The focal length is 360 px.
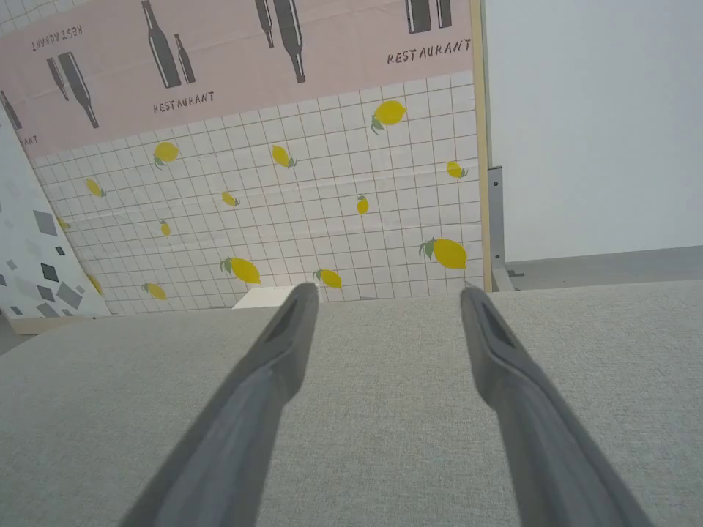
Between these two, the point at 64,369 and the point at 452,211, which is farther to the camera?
the point at 452,211

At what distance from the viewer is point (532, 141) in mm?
879

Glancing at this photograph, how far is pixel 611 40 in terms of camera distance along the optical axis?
2.468ft

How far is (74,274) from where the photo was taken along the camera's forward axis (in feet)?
4.01

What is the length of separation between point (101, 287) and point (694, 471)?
1.45 meters

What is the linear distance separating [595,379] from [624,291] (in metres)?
0.16

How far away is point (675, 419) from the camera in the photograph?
21.4cm

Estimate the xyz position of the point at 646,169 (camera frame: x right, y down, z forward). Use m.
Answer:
(0.738, -0.236, 0.840)

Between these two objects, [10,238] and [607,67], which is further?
[10,238]

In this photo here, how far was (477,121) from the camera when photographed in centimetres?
73.4

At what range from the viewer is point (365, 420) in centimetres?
26.8

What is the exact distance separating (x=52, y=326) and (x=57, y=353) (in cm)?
114.4

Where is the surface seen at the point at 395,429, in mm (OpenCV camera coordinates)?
(31, 118, 255)

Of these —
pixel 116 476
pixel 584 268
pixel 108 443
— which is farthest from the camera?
pixel 584 268

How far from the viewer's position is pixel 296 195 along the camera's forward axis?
91.1cm

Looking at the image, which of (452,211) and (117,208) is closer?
(452,211)

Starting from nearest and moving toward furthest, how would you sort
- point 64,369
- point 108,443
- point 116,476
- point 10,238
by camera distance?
point 116,476
point 108,443
point 64,369
point 10,238

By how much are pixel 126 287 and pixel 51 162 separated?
0.41 m

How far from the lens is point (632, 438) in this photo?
20.9 centimetres

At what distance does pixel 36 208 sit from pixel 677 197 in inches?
71.35

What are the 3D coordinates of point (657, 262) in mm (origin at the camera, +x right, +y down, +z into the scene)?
(840, -3, 922)

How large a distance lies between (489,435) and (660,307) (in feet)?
0.77

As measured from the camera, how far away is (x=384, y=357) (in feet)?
1.08
